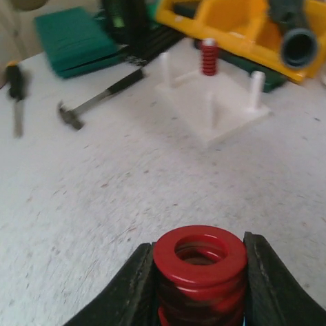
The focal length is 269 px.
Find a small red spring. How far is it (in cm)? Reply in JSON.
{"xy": [209, 57], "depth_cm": 43.0}
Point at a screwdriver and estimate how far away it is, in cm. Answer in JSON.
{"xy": [17, 92], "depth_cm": 45.1}
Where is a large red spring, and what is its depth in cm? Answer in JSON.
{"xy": [199, 271], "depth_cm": 7.7}
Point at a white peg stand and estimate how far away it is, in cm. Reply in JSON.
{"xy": [209, 105], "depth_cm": 34.0}
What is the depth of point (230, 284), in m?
0.07
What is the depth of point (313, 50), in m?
0.39
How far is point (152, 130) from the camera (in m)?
0.40
